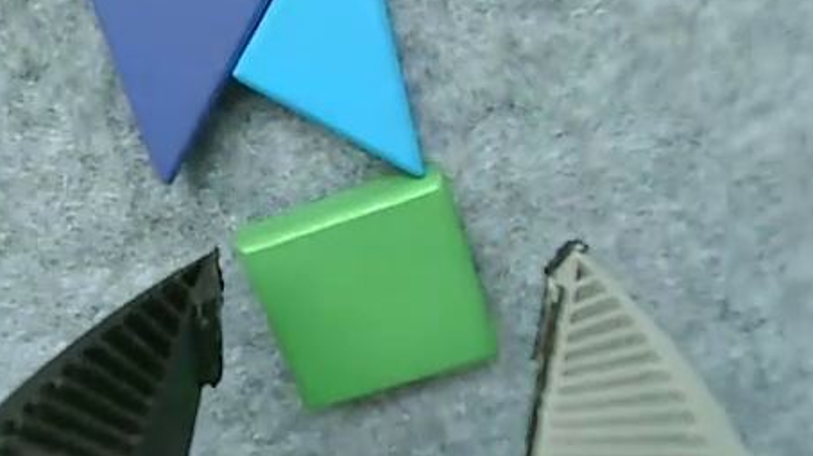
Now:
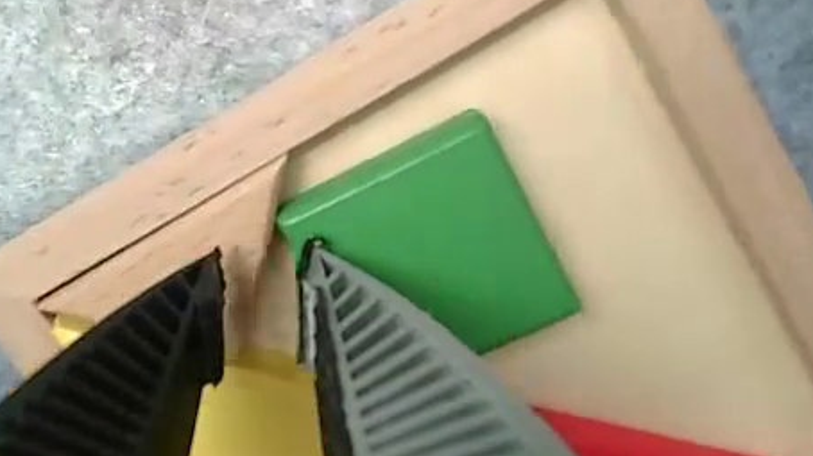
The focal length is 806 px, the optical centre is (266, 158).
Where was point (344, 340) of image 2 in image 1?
on the gripper
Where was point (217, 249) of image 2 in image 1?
moved
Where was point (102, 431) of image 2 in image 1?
on the gripper
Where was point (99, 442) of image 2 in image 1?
on the gripper
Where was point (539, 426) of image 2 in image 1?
on the gripper
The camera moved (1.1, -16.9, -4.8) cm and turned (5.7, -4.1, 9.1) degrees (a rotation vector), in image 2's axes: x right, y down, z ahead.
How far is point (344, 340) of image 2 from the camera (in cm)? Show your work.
Same point in image 1: it moves with the camera, so can't triangulate
Estimated depth ≈ 10.3 cm
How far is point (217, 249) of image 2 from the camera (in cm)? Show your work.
Same point in image 1: it moved, so can't triangulate
Estimated depth ≈ 12.5 cm
